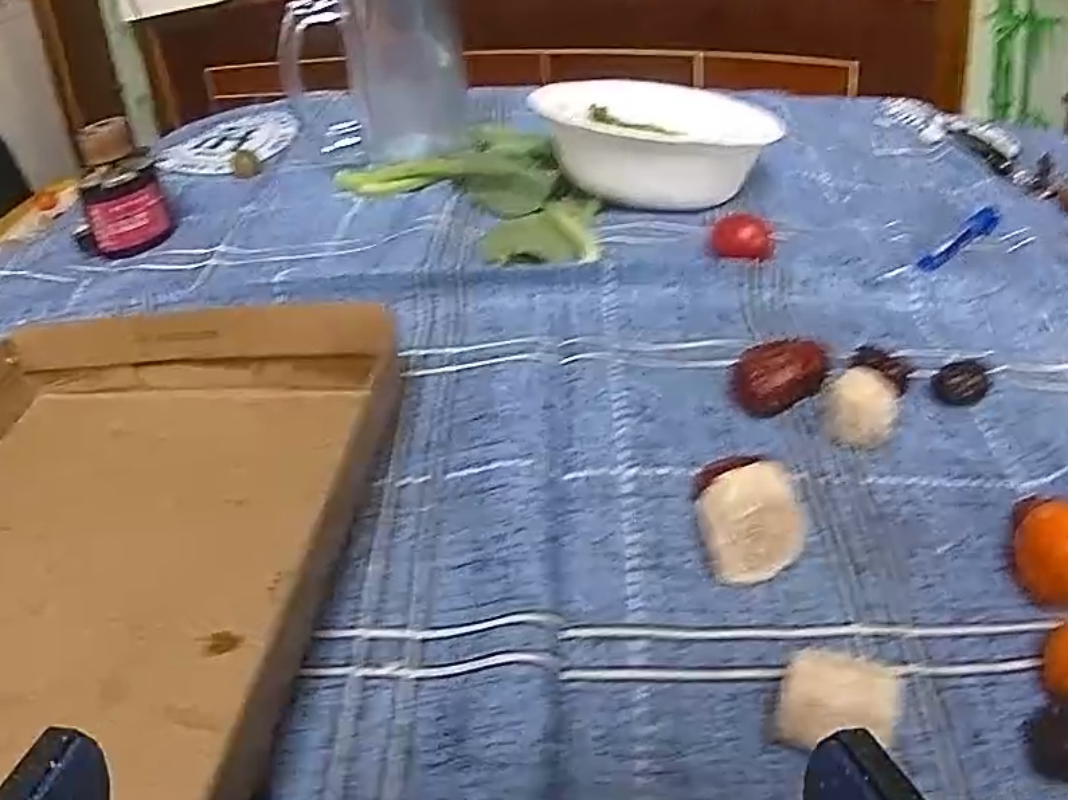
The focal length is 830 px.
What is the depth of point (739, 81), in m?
0.907
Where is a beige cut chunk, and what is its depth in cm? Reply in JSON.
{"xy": [748, 517], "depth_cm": 23.6}
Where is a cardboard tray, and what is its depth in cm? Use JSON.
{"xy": [108, 536], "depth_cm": 29.1}
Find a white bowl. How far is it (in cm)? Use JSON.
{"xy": [689, 167], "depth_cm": 41.5}
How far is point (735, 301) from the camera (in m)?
0.369
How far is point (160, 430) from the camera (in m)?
0.341
